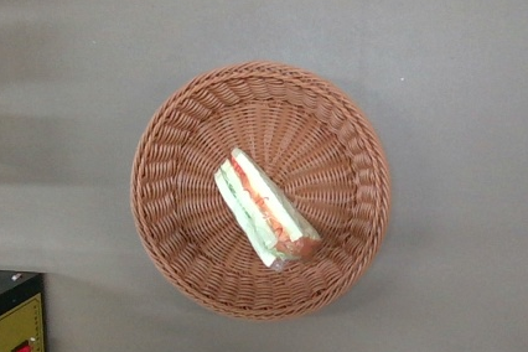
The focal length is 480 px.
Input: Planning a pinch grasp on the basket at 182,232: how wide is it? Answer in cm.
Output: It measures about 29.1 cm.
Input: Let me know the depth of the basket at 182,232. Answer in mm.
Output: The camera is 590 mm from the basket at 182,232.
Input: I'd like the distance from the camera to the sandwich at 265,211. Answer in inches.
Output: Looks like 19.7 in.
